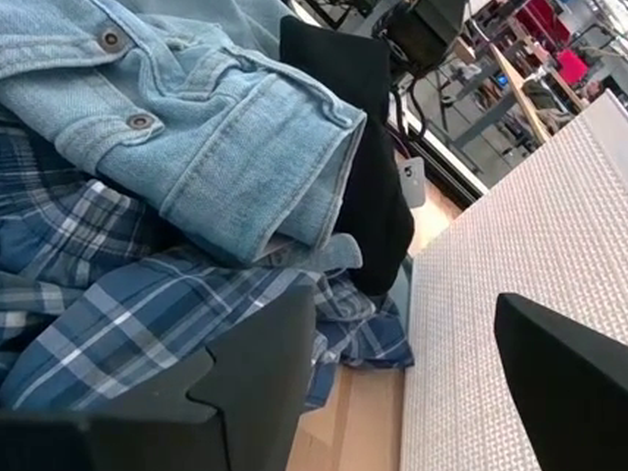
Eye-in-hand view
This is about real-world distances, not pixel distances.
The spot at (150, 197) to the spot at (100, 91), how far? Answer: 4.4cm
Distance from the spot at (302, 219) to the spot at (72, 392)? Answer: 9.2cm
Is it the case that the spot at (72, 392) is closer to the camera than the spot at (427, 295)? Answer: Yep
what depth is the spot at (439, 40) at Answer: 55.0cm
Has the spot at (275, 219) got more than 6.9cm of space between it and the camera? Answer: Yep
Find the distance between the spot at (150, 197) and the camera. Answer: 17.2cm
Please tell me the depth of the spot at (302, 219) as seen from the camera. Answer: 18.3cm
